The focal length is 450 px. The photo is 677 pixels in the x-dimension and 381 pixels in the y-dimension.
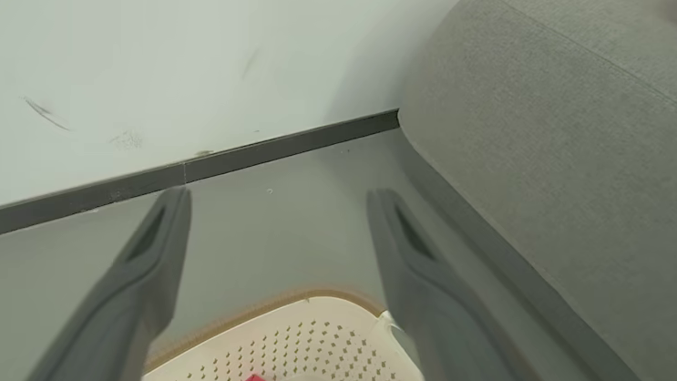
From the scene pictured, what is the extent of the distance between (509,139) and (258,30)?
12.36 inches

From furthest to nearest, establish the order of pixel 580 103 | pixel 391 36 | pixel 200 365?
1. pixel 391 36
2. pixel 580 103
3. pixel 200 365

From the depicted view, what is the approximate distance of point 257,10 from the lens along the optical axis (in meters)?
0.51

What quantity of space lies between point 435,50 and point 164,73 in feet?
1.09

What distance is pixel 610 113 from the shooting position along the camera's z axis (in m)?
0.41

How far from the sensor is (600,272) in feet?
1.48

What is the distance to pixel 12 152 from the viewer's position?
0.48m

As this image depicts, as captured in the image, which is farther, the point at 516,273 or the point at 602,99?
the point at 516,273

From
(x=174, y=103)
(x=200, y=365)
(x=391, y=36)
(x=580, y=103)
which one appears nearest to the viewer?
(x=200, y=365)

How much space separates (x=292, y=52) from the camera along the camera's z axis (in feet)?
1.91

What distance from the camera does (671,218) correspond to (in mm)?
388

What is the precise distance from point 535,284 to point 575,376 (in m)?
0.11

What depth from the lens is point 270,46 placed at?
556 millimetres

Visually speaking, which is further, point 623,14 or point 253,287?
point 253,287

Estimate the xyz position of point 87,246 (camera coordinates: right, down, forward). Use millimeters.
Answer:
(-319, 73, 549)

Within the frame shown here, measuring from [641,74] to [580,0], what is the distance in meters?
0.11

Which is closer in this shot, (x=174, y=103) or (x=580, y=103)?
(x=580, y=103)

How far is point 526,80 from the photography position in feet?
1.53

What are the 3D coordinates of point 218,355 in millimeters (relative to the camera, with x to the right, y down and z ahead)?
(-101, 139, 386)

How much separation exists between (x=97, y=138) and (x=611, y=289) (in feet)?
1.88

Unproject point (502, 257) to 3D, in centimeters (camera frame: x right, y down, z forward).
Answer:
(20.7, 8.3, 60.8)

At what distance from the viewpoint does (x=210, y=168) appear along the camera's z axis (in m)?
0.66

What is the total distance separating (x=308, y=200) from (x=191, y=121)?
0.20m
